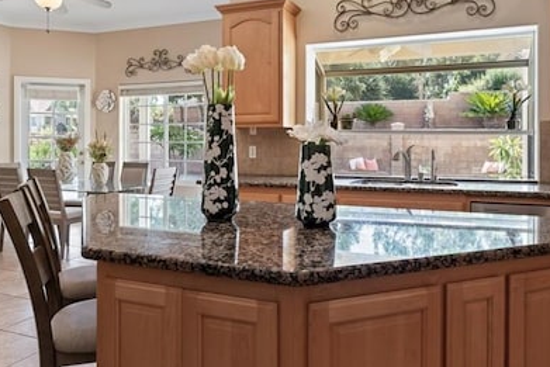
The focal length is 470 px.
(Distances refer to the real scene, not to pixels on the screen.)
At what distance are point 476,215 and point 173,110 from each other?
528 cm

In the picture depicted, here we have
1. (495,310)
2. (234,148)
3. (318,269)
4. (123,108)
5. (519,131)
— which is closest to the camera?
(318,269)

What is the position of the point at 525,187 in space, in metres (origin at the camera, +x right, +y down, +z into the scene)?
(1.72, 0.02, 3.23)

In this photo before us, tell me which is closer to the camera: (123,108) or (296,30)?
(296,30)

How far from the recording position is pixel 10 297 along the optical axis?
152 inches

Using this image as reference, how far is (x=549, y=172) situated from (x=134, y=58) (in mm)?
5472

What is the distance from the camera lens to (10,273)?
452 cm

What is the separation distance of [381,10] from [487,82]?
1057 millimetres

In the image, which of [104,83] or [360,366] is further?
[104,83]

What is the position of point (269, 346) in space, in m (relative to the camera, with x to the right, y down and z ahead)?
(-0.02, 0.42, 1.25)

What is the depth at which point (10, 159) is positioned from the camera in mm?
6692

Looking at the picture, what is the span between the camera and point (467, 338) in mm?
1386

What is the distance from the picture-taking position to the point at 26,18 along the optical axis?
6.36m

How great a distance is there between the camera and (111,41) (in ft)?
22.3

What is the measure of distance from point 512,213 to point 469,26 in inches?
58.8

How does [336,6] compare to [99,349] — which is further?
[336,6]

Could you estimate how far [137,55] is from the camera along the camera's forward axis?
262 inches

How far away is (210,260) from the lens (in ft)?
4.23

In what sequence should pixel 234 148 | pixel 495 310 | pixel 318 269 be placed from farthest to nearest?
pixel 234 148, pixel 495 310, pixel 318 269

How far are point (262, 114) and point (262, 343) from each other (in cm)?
280

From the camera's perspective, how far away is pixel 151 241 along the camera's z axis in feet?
5.00

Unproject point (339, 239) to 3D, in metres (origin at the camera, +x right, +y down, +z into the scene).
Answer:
(0.21, 0.18, 1.53)

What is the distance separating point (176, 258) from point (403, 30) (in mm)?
3088
